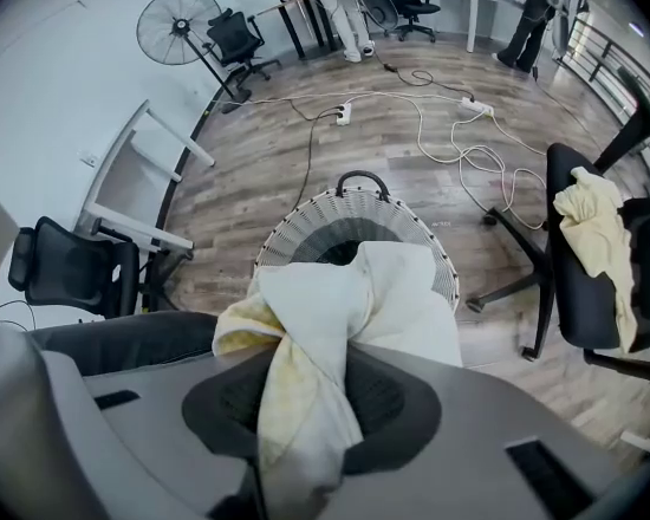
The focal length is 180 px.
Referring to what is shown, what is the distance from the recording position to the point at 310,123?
1.12m

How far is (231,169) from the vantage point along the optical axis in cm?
121.6

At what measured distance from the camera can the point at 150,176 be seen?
1149mm

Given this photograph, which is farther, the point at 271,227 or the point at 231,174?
the point at 231,174

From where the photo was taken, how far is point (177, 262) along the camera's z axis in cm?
102.6

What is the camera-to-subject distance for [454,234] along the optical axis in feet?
2.42

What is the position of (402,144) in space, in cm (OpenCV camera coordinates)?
(46.5, -67.1, 90.3)

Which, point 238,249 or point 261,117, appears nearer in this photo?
point 238,249

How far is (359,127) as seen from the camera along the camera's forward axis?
1.00 m

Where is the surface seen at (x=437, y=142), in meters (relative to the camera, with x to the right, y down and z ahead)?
(0.681, -0.687, 0.855)

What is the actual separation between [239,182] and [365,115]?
3.347 feet

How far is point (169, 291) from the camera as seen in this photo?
110.8 centimetres

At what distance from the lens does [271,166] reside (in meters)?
1.10

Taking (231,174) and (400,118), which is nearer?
(400,118)

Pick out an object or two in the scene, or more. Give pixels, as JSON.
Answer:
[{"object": "cream garment", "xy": [325, 310]}, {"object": "round white ribbed basket", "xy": [286, 228]}]

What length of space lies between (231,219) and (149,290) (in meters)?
0.79

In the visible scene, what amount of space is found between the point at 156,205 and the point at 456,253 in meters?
2.32

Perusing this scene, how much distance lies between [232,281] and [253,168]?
2.695ft
